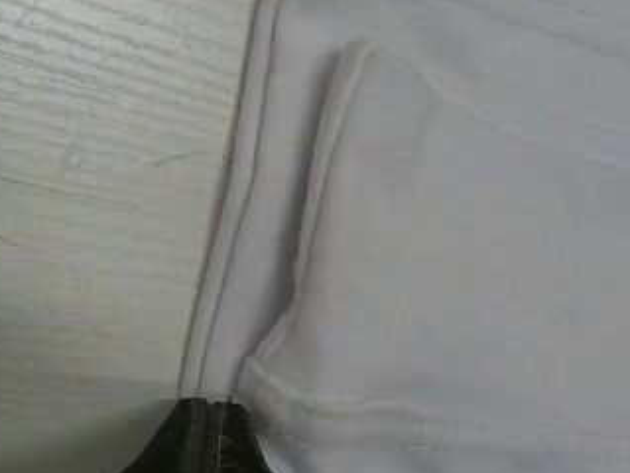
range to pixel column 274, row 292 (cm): 15
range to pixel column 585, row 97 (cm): 19
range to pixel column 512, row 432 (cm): 18
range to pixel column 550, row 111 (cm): 19
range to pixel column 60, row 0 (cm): 13
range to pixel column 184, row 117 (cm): 15
